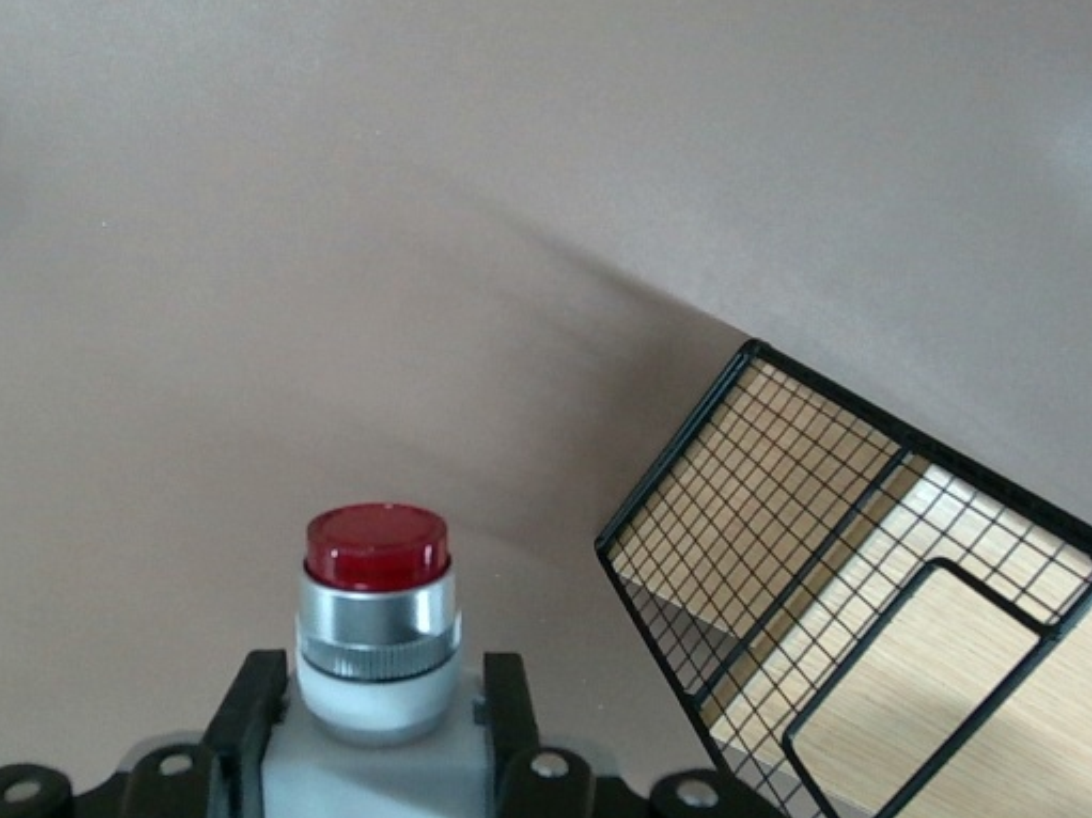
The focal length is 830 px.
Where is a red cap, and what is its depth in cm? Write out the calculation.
Position in the image: (377, 545)
Opposite edges: (308, 548), (447, 548)
Apparent size = 447 - 308 = 139 px
True size ≈ 2.3 cm
Depth = focal length × true size / apparent size = 830 × 2.3 / 139 = 13.7 cm
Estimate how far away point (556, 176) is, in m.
0.436
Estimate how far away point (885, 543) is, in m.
0.335
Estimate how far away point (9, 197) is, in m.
0.418
